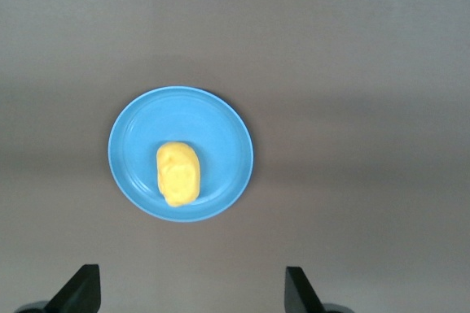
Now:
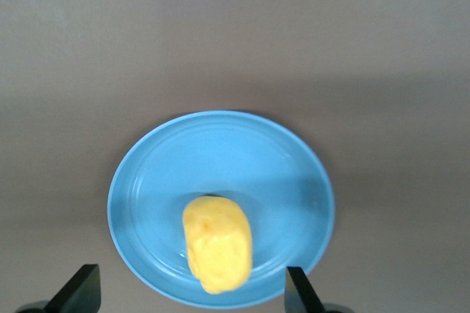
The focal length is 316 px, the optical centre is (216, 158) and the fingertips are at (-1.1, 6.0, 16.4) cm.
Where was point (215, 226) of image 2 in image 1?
[176, 159]
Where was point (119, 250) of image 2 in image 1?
[114, 176]
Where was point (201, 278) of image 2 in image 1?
[165, 193]
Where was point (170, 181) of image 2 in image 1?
[151, 132]
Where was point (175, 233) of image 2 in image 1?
[151, 168]
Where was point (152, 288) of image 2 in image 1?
[134, 203]
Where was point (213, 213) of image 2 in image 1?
[175, 151]
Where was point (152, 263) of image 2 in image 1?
[135, 187]
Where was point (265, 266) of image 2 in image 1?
[208, 196]
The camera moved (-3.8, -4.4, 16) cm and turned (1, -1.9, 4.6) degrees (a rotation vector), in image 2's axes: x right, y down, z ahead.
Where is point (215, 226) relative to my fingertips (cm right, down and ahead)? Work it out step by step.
Same point in image 1: (176, 159)
Lens distortion: small
Without the rotation = (176, 159) rotated by (-1, 1.9, -4.6) degrees = (187, 167)
Shift in y = 167 − 226 = -59 px
Pixels from centre = 167 − 158 = 9 px
Depth = (focal length × move down − pixels from centre × move ahead) / shift = (316 × (-4.4) − 9 × 16) / (-59) = (-1390.4 − 144) / (-59) = -1534.4 / (-59) = 26.0 cm
Right of the camera = (x − centre x) × depth / focal length = (215 − 216) × 26.0 / 316 = -0.1 cm
Down from the camera = (y − centre y) × depth / focal length = (226 − 158) × 26.0 / 316 = 5.6 cm
Offset = (right, down, depth) − fingertips = (-0.1, 5.6, 26.0) − (-1.1, 6.0, 16.4) = (1.0, -0.4, 9.6) cm
Would closing now pinch that exact spot? no
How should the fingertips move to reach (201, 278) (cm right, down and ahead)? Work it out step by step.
Same point in image 1: (165, 193)
Lens distortion: small
Without the rotation = (165, 193) rotated by (-1, 1.9, -4.6) degrees = (179, 202)
Shift in y = 202 − 278 = -76 px
Pixels from centre = 202 − 158 = 44 px
Depth = (focal length × move down − pixels from centre × move ahead) / shift = (316 × (-4.4) − 44 × 16) / (-76) = (-1390.4 − 704) / (-76) = -2094.4 / (-76) = 27.6 cm
Right of the camera = (x − centre x) × depth / focal length = (201 − 216) × 27.6 / 316 = -1.3 cm
Down from the camera = (y − centre y) × depth / focal length = (278 − 158) × 27.6 / 316 = 10.5 cm
Offset = (right, down, depth) − fingertips = (-1.3, 10.5, 27.6) − (-1.1, 6.0, 16.4) = (-0.2, 4.5, 11.2) cm
Would closing now pinch that exact spot? no
